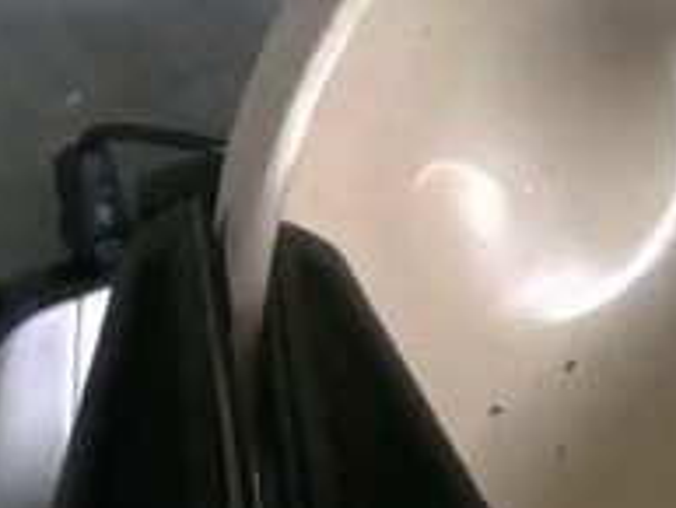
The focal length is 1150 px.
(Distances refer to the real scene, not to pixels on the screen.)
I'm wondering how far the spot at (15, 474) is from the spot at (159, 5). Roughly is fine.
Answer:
approx 308 millimetres
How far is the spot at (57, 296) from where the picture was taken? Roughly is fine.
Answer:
I'd say 432 millimetres.
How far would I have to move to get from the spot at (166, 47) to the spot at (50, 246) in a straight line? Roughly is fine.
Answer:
Approximately 132 millimetres.
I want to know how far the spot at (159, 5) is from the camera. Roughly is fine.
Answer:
Roughly 640 millimetres from the viewpoint.
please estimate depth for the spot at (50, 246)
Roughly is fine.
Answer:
Looks like 644 millimetres.
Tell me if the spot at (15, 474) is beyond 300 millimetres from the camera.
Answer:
yep
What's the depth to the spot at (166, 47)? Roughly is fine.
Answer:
It's about 645 millimetres away.
